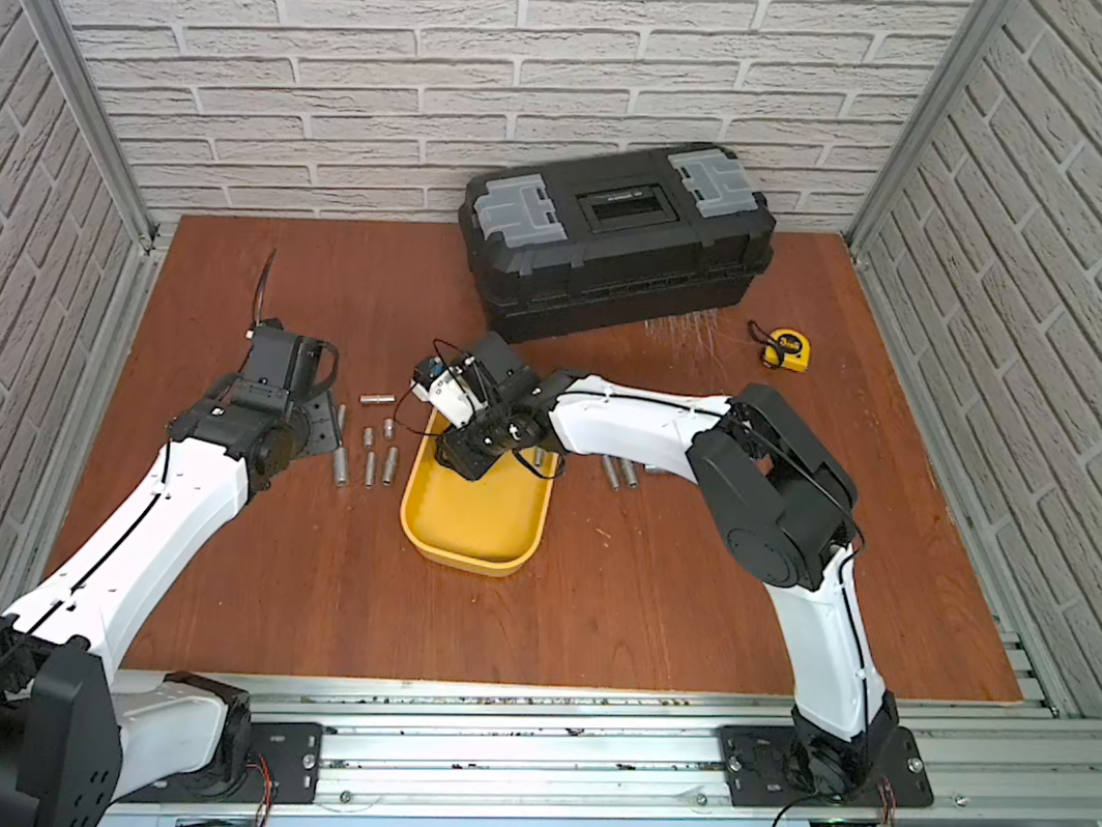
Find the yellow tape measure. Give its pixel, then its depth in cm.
(787, 349), 106.1 cm
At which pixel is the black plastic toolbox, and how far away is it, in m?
(591, 244), 0.985 m
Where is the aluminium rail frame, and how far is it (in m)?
(504, 800), 0.746 m
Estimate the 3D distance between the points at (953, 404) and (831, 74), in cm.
48.9
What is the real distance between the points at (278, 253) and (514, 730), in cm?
75.4
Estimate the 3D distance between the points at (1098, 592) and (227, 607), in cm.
95.0
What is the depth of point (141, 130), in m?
1.121
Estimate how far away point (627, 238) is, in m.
0.995
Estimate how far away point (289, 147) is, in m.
1.146
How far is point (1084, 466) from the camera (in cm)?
81.5
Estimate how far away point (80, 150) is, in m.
1.081
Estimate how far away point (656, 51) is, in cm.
102.4
